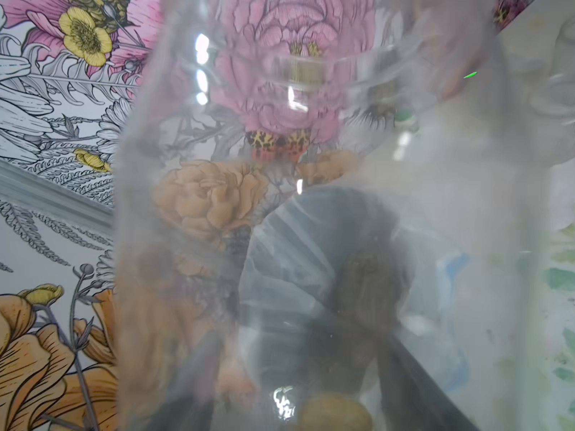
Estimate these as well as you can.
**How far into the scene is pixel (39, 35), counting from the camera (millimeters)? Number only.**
340

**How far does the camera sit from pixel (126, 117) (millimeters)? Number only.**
429

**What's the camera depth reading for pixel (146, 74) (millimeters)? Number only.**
401

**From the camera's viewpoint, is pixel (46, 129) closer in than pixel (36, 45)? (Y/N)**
N

